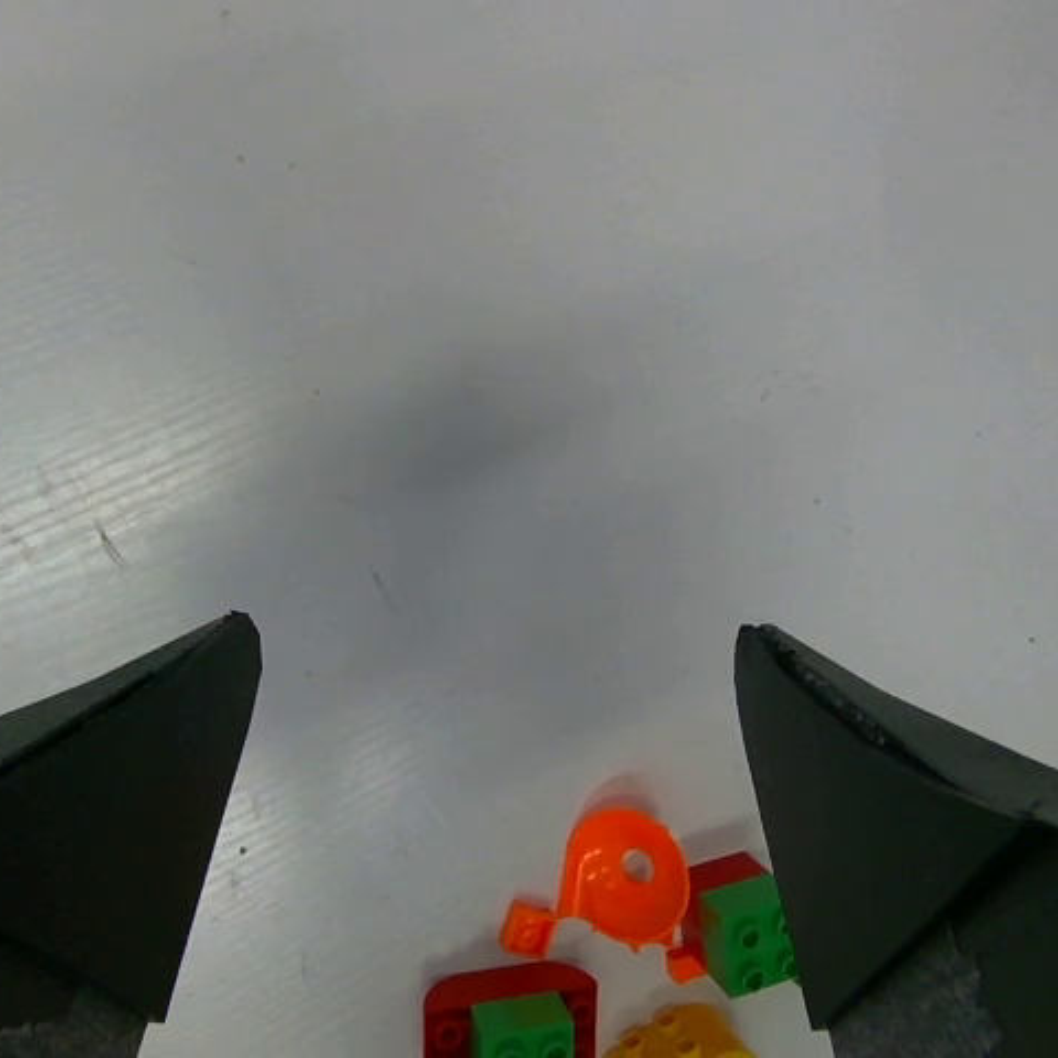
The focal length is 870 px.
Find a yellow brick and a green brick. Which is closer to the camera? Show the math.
Yellow brick: pixel (695, 1019), depth ≈ 33.2 cm
Green brick: pixel (527, 1026), depth ≈ 28.5 cm
Compare the depths: 28.5 < 33.2
Closer to the camera: green brick
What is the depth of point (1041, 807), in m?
0.072
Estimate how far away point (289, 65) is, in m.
0.275
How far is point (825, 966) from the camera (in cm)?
10.7
